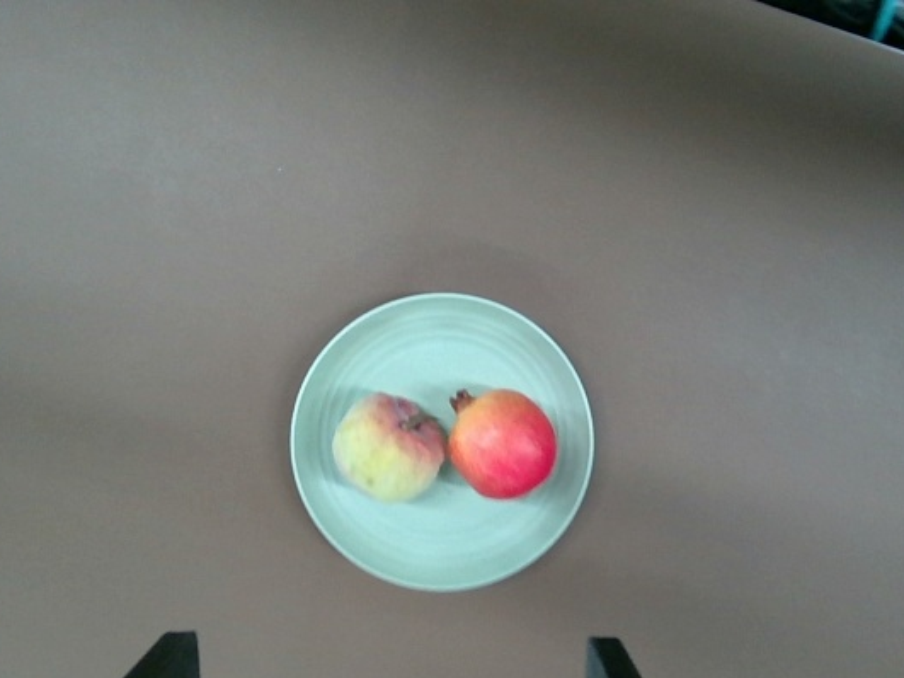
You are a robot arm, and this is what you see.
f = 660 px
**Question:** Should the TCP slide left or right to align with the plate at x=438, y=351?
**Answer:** Right

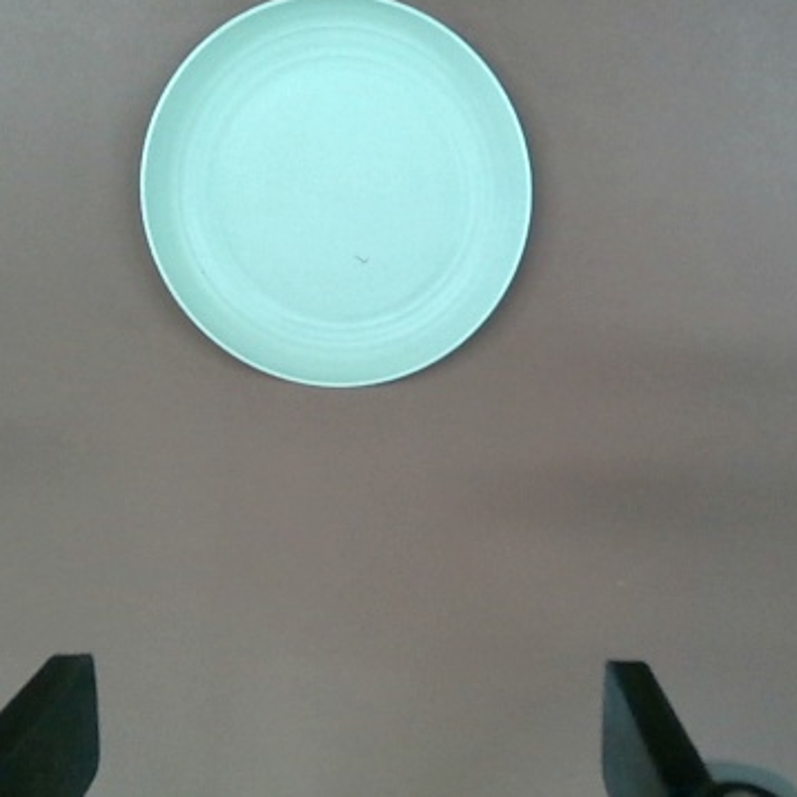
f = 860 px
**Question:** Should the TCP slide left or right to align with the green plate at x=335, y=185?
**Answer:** Left

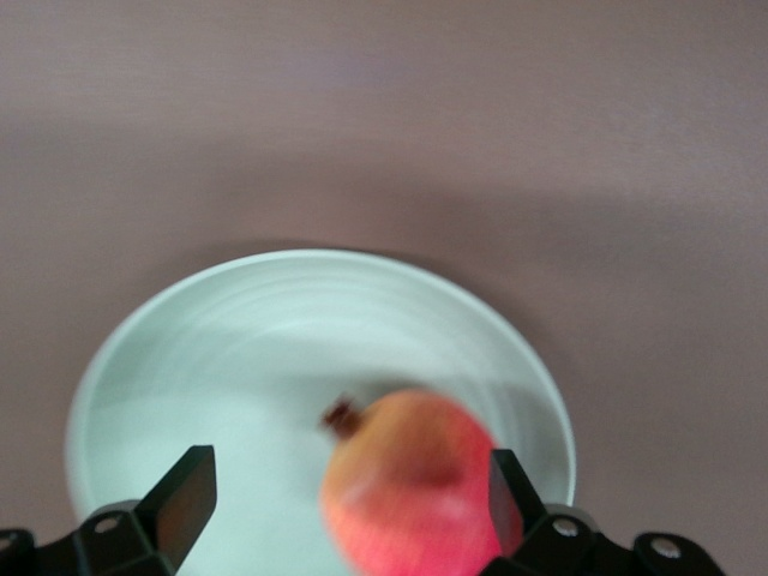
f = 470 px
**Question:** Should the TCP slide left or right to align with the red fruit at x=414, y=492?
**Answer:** Right

